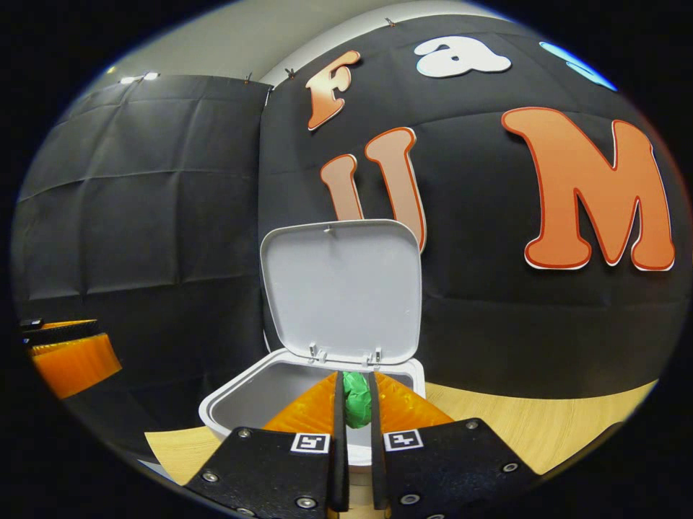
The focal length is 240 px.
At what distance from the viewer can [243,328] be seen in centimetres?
80.1

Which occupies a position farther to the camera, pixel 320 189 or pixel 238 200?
pixel 238 200

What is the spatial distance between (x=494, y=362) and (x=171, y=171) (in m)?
1.045

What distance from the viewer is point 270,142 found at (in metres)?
0.710

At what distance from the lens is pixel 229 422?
17.5 centimetres

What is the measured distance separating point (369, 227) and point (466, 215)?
20.2 cm

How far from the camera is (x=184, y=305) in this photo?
2.023ft

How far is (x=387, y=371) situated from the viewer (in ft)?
0.847

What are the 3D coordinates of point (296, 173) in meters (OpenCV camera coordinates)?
(-0.151, -0.296, 0.643)

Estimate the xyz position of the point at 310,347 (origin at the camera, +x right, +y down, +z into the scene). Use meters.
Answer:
(-0.051, 0.138, 0.297)

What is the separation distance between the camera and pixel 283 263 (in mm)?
280

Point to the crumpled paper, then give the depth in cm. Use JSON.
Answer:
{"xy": [356, 406], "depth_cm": 10.1}

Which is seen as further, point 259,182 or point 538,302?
point 259,182

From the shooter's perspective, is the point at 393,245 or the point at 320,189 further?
the point at 320,189

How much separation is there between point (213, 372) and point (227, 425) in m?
0.700

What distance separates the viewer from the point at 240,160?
0.718m

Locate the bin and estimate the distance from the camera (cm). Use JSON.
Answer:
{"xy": [260, 396], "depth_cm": 23.9}

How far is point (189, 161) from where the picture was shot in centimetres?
57.1

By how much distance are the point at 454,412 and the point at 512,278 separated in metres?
0.355
